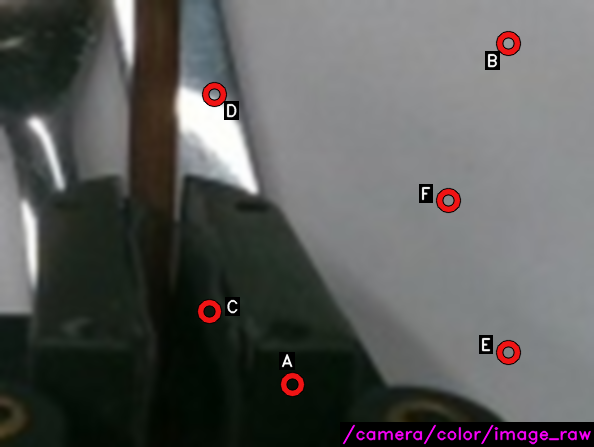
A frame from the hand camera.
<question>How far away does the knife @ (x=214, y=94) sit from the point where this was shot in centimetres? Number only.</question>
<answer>12.8</answer>
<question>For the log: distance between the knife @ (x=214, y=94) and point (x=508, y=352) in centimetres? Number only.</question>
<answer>4.6</answer>
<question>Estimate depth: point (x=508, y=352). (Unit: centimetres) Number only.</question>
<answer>12.7</answer>
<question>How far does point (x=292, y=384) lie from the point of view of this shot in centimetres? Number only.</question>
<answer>7.5</answer>
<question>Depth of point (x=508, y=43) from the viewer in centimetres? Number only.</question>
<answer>14.1</answer>
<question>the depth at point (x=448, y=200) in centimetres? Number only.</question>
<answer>13.2</answer>
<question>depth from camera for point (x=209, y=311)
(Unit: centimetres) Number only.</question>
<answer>8.4</answer>
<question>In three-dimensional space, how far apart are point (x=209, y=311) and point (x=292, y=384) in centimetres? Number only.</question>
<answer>1.2</answer>
